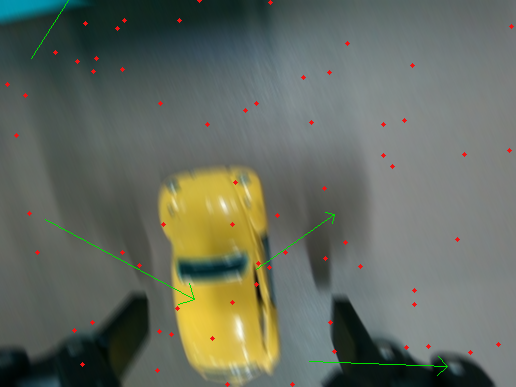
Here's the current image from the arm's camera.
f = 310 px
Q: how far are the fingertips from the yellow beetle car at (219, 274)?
52mm

